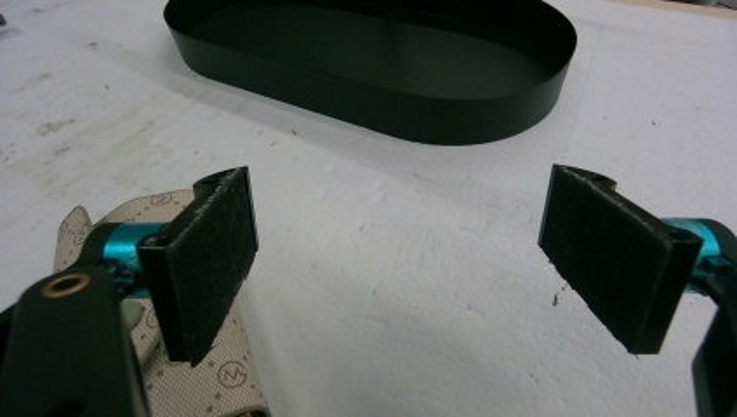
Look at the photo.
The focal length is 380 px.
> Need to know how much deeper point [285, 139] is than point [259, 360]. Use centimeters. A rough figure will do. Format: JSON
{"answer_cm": 8}
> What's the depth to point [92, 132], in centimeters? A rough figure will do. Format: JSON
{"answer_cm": 23}
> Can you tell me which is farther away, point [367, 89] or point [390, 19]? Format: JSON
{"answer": "point [390, 19]"}
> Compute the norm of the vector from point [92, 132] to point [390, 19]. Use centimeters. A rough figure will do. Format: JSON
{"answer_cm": 23}
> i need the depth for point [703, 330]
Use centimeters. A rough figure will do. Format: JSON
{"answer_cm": 14}
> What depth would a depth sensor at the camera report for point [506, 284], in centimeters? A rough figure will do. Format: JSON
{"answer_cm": 15}
